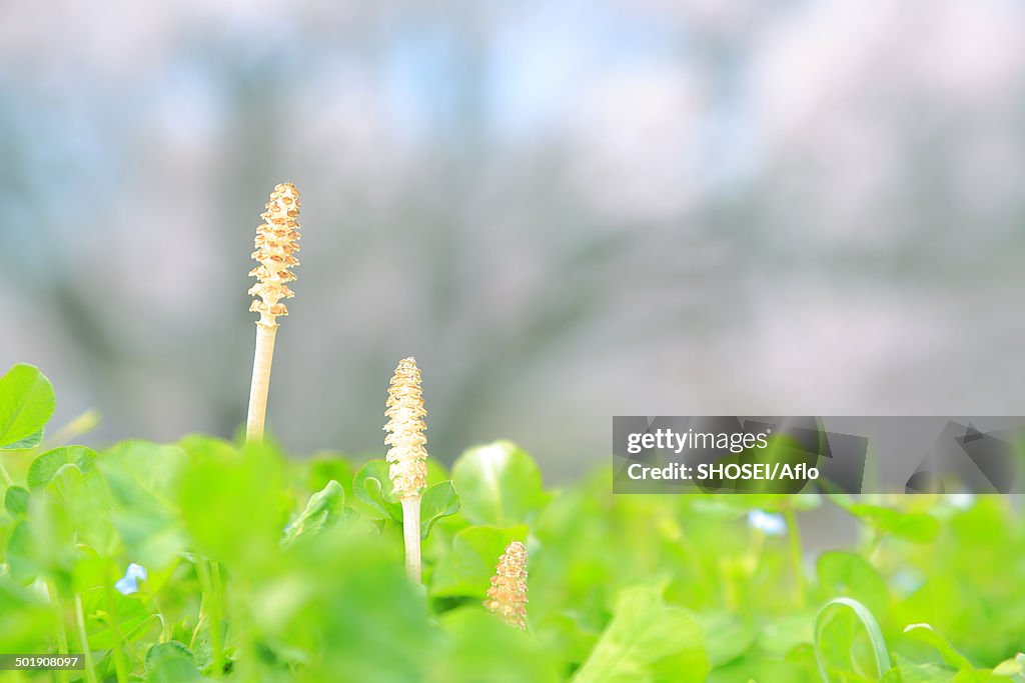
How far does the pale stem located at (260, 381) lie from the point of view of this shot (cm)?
30.2 cm

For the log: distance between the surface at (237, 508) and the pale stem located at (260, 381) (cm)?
8.5 cm

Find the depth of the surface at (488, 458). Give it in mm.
411 mm

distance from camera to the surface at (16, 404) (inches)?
12.7 in

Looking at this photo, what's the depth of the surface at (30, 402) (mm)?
324 mm

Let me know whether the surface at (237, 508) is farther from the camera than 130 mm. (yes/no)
yes

